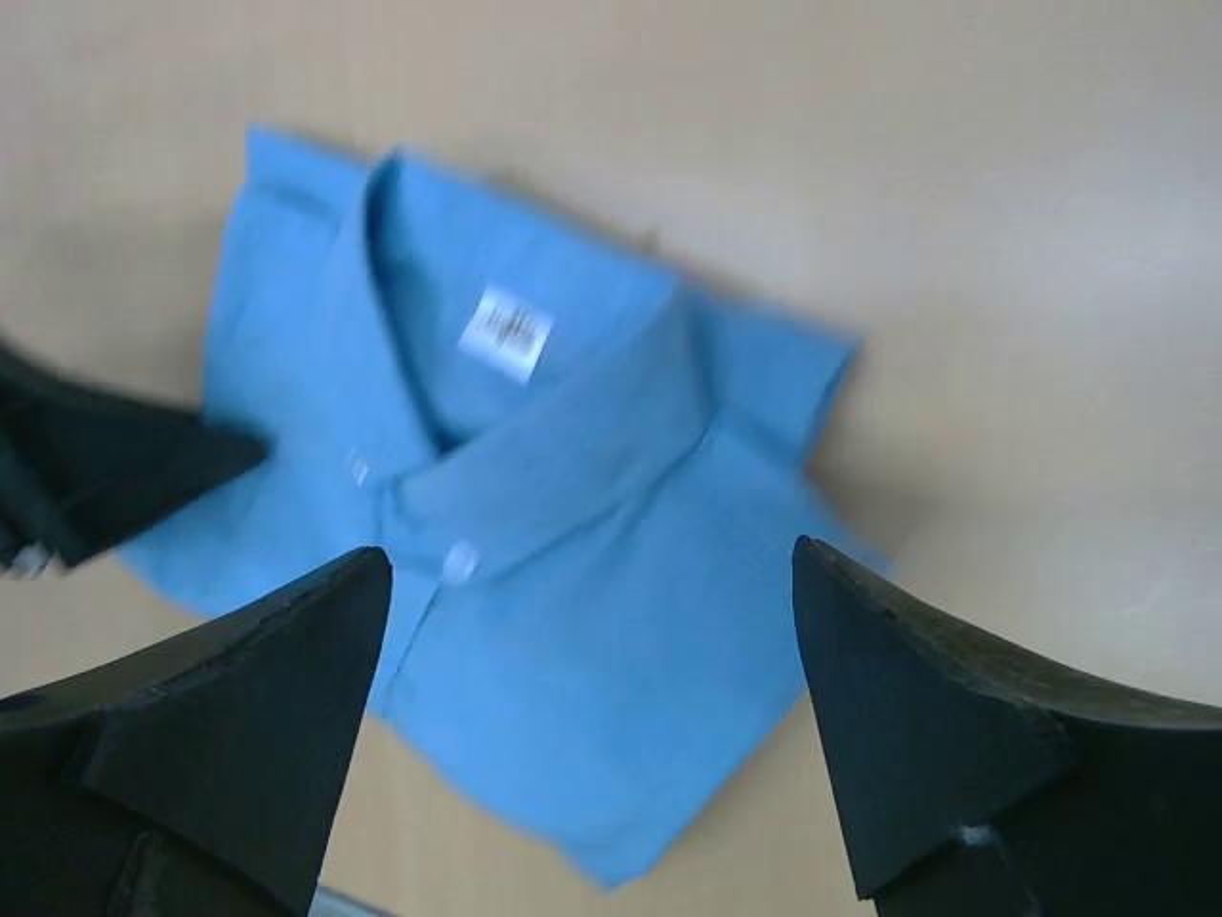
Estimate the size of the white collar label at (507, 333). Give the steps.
True span: about 2.5 cm
Endpoints: (491, 365), (524, 303)
Apparent span = sqrt((524 - 491)^2 + (365 - 303)^2) = 70 px
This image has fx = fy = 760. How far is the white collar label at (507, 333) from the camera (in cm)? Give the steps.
Depth = focal length * true span / apparent span = 760 * 2.5 / 70 = 27.1 cm
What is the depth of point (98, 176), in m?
0.377
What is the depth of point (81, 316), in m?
0.402
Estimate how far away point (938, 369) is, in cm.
23.6
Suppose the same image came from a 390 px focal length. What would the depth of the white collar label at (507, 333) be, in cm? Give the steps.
Depth = focal length * true span / apparent span = 390 * 2.5 / 70 = 13.9 cm
